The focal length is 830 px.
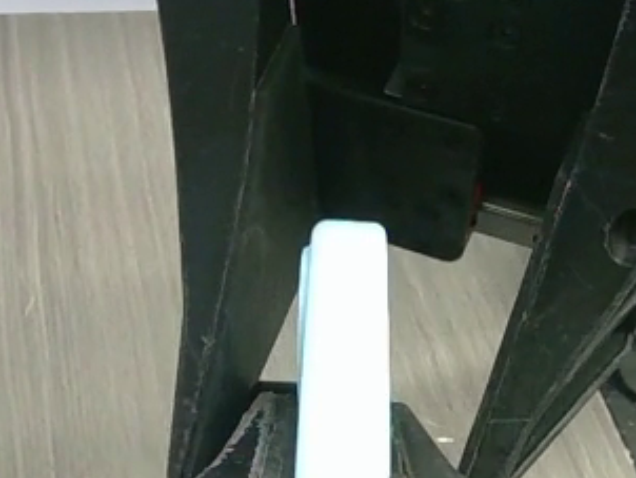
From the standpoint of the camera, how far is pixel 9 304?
0.431 meters

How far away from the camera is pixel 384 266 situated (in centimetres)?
12.7

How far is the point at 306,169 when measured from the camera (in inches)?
7.15

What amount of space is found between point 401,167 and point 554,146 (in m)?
0.034

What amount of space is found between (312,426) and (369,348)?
0.016 metres

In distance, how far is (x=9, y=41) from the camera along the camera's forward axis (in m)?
0.559

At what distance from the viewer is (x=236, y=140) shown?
0.153m

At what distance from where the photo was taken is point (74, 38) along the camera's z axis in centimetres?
57.0

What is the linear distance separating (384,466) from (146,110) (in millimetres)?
460

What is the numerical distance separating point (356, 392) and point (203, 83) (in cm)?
6.9

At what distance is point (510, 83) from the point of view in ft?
0.493

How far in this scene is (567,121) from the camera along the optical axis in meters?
0.152

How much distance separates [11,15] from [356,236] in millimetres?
515

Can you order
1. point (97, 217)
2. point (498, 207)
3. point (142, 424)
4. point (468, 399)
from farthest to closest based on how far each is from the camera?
point (97, 217), point (468, 399), point (142, 424), point (498, 207)

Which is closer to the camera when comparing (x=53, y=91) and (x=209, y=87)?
(x=209, y=87)

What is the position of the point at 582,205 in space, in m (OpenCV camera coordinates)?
(0.044, -0.005, 0.135)

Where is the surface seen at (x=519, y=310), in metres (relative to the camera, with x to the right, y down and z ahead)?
(0.035, 0.013, 0.144)

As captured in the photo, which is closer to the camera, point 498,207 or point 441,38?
point 441,38

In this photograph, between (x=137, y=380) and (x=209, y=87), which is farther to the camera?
(x=137, y=380)

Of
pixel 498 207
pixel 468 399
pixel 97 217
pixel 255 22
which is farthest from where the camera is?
pixel 97 217

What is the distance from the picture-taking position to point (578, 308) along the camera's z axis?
13.9 centimetres

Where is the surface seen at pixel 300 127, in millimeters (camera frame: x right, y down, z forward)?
(-3, -22, 171)
